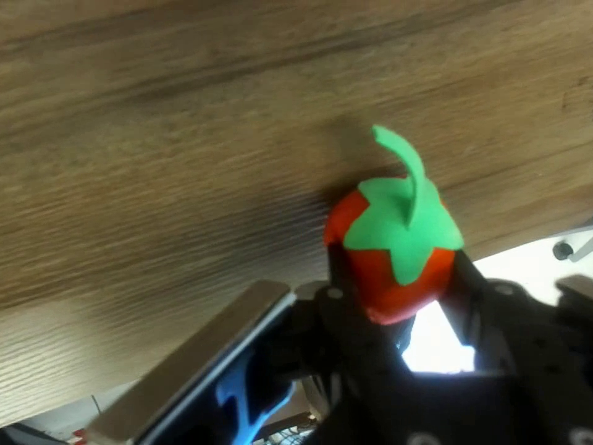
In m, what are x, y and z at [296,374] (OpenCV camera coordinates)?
(0.000, 0.040, 0.121)

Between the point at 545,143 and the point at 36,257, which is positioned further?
the point at 545,143

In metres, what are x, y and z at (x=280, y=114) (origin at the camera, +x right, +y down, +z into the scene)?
(-0.005, -0.033, 0.137)

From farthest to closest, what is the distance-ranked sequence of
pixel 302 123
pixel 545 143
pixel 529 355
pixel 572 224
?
pixel 572 224 → pixel 545 143 → pixel 302 123 → pixel 529 355

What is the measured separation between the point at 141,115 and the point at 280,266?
3.49 inches

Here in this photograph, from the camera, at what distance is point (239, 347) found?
108mm

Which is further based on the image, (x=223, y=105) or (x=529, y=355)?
(x=223, y=105)

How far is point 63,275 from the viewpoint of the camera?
0.161 metres

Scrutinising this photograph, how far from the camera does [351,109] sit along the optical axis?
14.3 cm

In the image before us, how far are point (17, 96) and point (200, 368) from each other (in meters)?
0.078

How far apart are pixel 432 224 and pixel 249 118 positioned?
66mm

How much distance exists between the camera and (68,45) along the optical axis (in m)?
0.108

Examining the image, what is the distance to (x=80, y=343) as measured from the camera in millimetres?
191

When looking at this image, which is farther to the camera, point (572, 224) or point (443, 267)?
point (572, 224)

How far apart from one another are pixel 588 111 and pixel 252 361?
0.161 metres

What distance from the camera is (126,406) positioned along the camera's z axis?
9.1 cm

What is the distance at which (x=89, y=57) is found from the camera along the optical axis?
0.111m

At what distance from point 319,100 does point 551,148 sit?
0.366 feet

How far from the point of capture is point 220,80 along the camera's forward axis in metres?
0.124

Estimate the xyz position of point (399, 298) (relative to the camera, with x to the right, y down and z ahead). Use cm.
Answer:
(3.3, 2.5, 14.4)

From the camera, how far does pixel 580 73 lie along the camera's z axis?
15.8 centimetres

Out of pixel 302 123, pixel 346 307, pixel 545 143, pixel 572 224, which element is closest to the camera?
pixel 346 307
